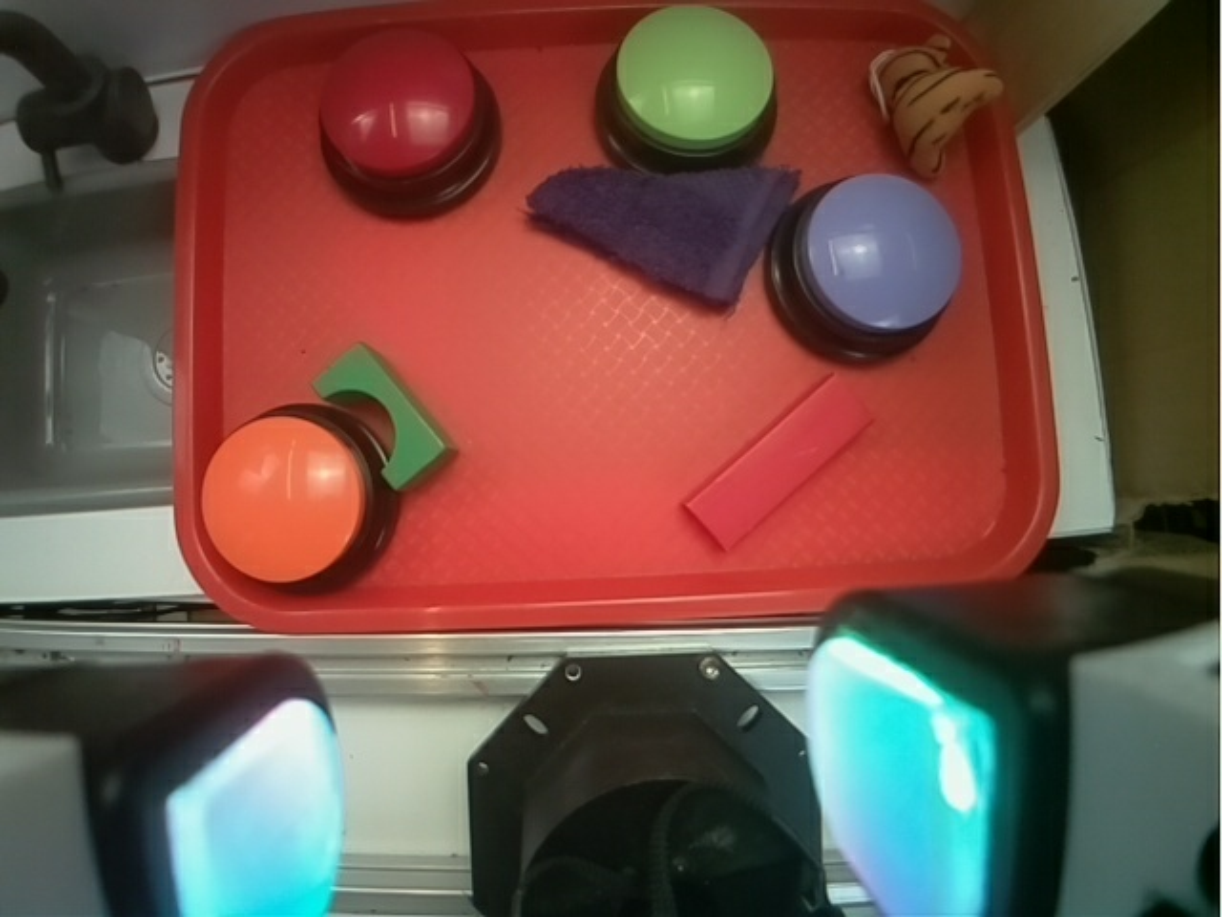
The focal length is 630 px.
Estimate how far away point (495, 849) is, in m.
0.268
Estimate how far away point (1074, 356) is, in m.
0.312
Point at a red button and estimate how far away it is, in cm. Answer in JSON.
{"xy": [400, 111], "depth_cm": 27.7}
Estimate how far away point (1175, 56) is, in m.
0.252
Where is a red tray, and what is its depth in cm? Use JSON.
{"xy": [573, 574], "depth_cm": 29.8}
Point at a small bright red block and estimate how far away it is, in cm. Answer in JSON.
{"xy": [778, 461], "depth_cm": 29.4}
